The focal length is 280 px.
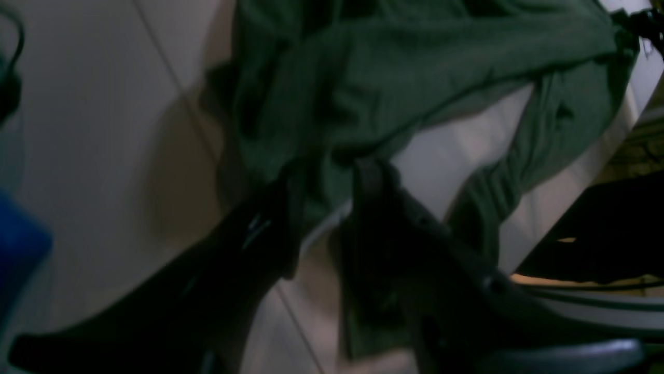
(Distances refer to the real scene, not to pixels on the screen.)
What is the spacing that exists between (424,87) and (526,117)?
129 millimetres

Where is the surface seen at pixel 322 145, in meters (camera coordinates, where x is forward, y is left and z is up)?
(0.154, 0.008, 0.024)

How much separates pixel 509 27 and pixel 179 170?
0.303 meters

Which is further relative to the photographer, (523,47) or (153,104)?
(523,47)

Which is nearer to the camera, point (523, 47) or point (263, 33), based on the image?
point (263, 33)

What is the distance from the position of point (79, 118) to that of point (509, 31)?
1.071ft

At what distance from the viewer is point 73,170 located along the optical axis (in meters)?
0.117

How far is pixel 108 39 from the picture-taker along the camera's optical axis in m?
0.127

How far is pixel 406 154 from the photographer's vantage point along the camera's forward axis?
198mm

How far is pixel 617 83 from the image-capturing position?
0.350 m

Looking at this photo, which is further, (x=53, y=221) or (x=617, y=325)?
(x=617, y=325)

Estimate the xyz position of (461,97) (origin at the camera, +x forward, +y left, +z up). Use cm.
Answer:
(22.6, -10.0, 7.5)

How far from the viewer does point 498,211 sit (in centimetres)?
22.0

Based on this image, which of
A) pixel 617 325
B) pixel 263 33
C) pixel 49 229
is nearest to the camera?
pixel 49 229

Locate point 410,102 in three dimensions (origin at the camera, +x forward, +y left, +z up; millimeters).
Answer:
(195, -50, 61)

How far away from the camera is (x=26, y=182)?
0.110 metres

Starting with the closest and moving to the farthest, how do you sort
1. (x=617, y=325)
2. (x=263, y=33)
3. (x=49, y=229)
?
(x=49, y=229) < (x=263, y=33) < (x=617, y=325)

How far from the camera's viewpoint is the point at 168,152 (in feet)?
0.438

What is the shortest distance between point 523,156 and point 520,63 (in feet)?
0.287

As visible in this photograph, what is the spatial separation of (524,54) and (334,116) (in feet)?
0.727

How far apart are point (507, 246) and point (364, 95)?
17.3 cm

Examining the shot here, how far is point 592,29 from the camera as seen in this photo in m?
0.317

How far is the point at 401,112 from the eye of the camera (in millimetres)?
189
